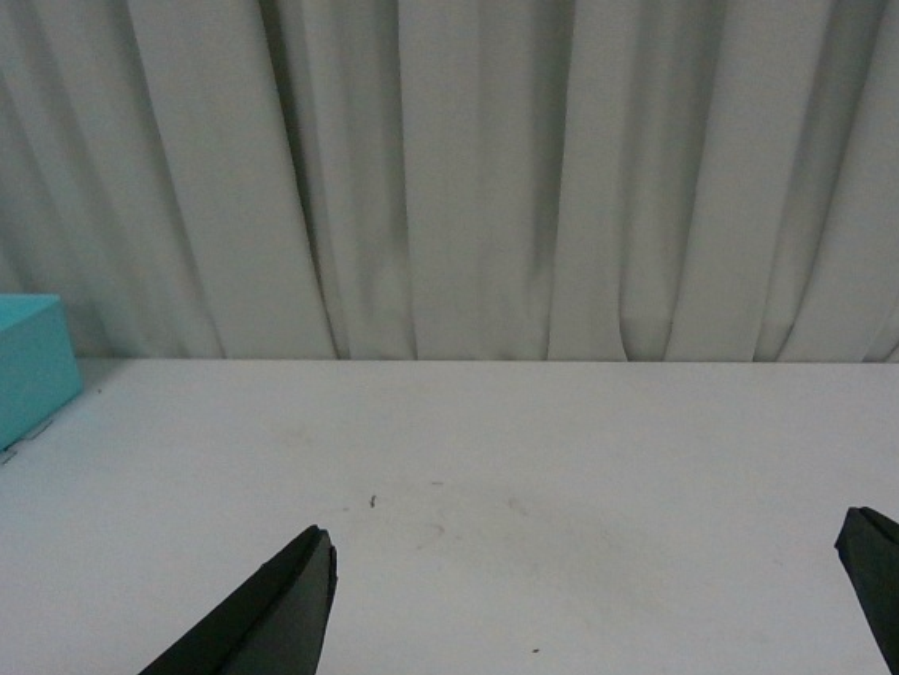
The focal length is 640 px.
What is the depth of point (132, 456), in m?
0.551
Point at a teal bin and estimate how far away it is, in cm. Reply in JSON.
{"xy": [40, 380], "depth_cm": 57.8}
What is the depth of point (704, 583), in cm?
42.9
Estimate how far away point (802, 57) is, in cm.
49.7
